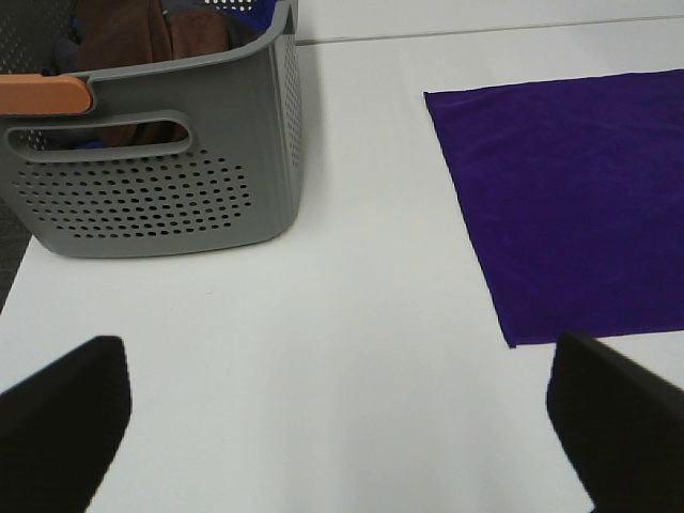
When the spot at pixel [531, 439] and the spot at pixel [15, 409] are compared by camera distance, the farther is the spot at pixel [531, 439].
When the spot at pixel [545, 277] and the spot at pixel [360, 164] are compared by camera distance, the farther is the spot at pixel [360, 164].
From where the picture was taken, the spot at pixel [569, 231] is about 47.5 centimeters away.
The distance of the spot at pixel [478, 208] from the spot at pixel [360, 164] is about 12.9 centimeters.
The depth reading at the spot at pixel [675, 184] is 50.6 centimeters.
